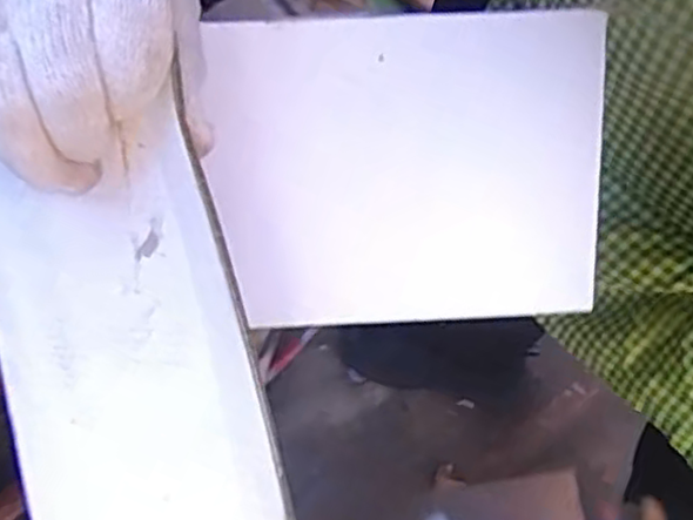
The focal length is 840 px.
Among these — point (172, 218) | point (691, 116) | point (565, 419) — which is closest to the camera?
point (172, 218)

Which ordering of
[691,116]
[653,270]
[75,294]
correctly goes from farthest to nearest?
[653,270] → [691,116] → [75,294]

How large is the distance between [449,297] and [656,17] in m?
0.181

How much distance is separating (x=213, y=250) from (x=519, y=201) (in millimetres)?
151

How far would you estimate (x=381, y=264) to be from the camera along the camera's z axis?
37.7 cm

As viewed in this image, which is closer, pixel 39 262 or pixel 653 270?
pixel 39 262

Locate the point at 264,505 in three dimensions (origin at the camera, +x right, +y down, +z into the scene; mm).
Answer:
(-31, 93, 316)

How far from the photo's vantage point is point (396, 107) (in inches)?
14.17

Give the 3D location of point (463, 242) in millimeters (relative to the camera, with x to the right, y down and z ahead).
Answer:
(52, -8, 373)

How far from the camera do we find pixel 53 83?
24.7cm

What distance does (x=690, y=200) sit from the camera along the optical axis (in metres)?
0.503

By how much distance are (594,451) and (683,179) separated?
0.718 meters

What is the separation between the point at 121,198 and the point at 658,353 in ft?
1.456

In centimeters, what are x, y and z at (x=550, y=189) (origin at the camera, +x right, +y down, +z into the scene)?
(9.1, -3.1, 36.8)

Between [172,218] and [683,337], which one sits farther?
[683,337]

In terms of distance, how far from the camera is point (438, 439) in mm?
1122

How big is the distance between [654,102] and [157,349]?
1.018ft

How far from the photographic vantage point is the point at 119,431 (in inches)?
13.46

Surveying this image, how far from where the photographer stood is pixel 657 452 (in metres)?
0.792

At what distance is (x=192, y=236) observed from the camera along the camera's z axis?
0.943 ft

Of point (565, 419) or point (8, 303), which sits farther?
point (565, 419)

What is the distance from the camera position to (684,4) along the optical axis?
1.321 feet

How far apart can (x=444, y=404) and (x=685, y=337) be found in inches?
23.42
